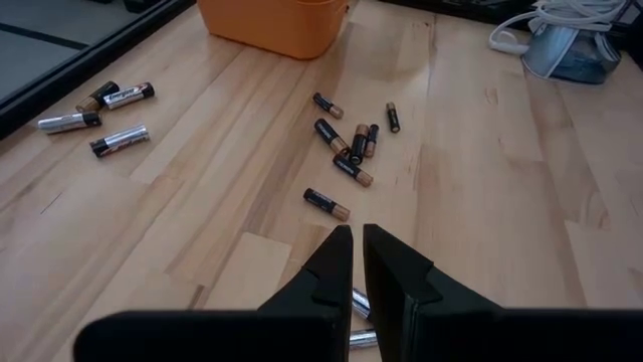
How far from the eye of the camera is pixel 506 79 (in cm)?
45.8

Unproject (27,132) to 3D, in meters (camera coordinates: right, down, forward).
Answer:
(-0.288, -0.050, 0.313)

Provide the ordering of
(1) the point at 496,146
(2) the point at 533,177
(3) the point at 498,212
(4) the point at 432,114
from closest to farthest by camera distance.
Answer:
(3) the point at 498,212
(2) the point at 533,177
(1) the point at 496,146
(4) the point at 432,114

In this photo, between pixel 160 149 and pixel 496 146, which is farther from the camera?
pixel 496 146

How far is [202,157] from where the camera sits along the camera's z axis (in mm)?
313

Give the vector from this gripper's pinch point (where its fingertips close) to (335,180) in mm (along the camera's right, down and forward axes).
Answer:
(1, -22, 199)

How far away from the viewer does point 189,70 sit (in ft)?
1.32

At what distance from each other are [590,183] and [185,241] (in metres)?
0.40

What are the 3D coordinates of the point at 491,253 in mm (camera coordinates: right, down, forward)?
(142, 59, 272)

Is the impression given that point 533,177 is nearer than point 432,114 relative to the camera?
Yes

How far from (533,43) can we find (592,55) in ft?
0.25

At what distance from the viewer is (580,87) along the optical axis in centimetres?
46.1

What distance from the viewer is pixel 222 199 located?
11.16 inches

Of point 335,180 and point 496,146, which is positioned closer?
point 335,180

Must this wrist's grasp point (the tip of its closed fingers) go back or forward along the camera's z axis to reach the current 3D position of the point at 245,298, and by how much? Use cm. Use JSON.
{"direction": "forward", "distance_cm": 12.1}

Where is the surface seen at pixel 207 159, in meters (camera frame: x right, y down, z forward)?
(-0.111, -0.023, 0.311)

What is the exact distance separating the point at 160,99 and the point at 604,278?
0.46m

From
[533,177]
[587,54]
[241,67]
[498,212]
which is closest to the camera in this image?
[498,212]

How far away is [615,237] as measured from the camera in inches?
11.61

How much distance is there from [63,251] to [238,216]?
0.13m

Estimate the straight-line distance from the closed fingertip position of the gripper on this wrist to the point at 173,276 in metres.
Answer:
0.18

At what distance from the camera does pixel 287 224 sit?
273 mm

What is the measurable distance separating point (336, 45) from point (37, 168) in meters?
0.38

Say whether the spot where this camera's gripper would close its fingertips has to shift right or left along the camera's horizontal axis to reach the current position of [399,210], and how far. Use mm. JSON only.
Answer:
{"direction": "right", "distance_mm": 58}

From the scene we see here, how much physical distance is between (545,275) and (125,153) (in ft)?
1.27

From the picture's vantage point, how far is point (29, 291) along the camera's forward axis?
22.0cm

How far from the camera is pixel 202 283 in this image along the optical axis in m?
0.23
